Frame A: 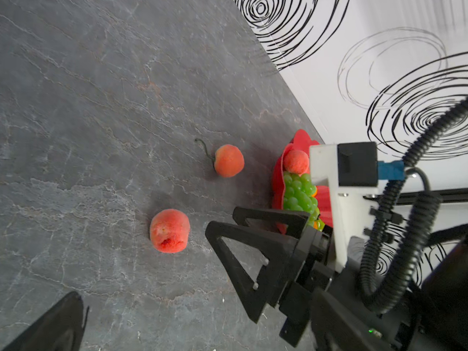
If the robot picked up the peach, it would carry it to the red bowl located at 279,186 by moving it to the right in the frame.
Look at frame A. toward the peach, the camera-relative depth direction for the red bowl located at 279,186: closer
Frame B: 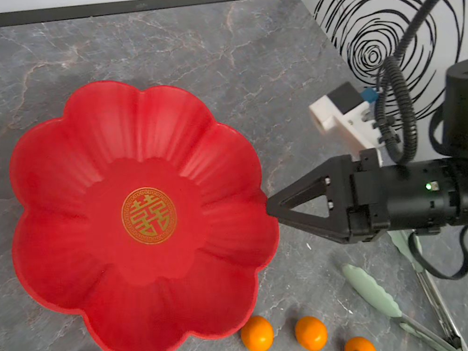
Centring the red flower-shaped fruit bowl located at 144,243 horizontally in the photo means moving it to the right.
